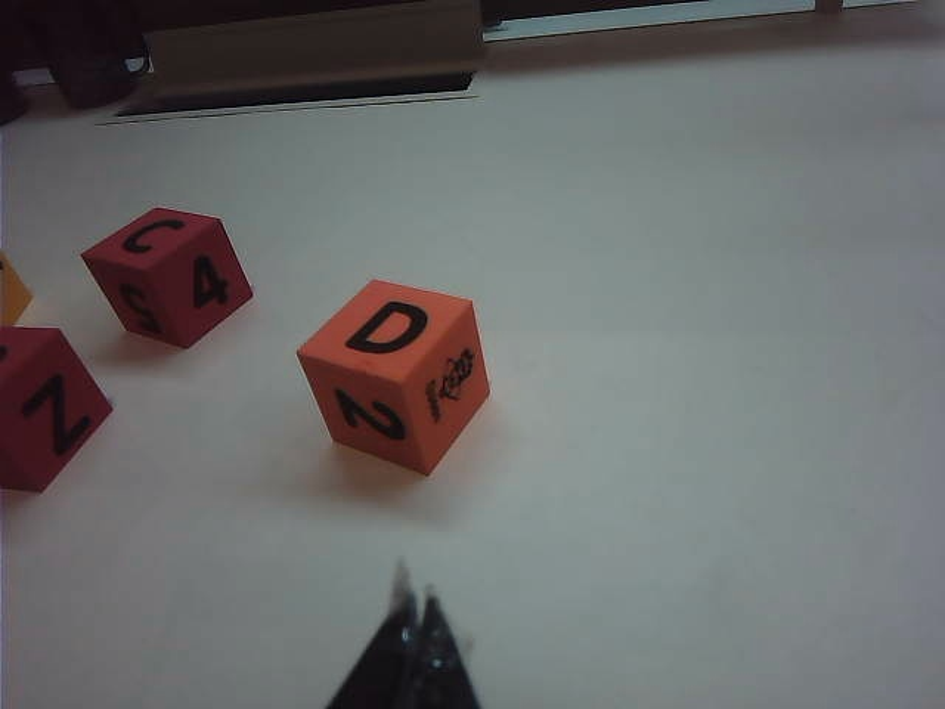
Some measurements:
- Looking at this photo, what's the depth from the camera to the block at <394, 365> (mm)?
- Roughly 241 millimeters.
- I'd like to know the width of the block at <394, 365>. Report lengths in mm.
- Roughly 70 millimeters.
